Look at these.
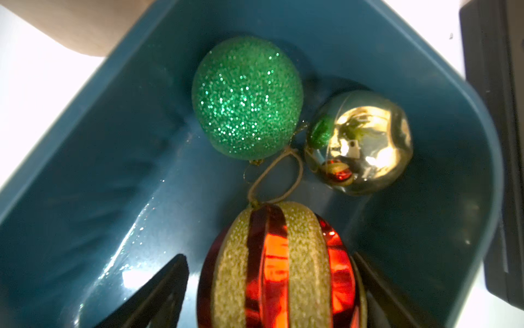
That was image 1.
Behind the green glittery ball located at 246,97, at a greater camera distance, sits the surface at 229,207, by 4.5 centimetres.
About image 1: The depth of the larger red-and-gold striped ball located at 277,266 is 7.0 centimetres.
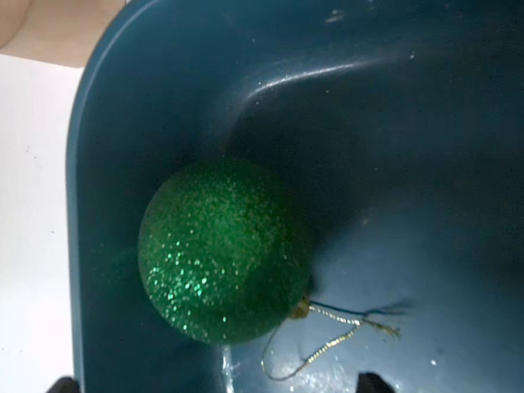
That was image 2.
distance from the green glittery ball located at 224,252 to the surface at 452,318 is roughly 7.7 centimetres
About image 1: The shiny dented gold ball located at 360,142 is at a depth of 10.0 centimetres.
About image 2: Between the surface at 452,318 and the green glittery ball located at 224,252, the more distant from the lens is the surface at 452,318.
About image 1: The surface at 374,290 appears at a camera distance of 7.5 centimetres.
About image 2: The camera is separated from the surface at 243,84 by 15.4 centimetres.
